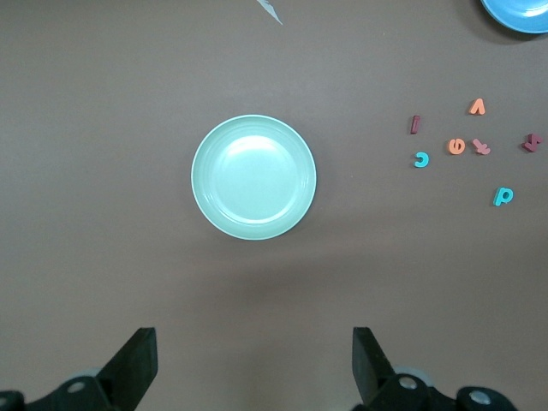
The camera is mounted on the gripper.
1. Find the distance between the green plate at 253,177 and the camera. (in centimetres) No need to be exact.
The green plate at 253,177 appears at a camera distance of 54 cm.
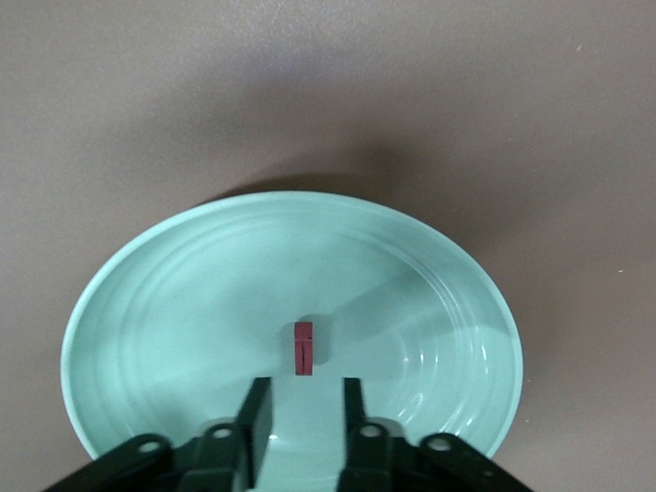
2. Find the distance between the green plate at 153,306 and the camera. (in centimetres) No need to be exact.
The green plate at 153,306 appears at a camera distance of 17 cm.
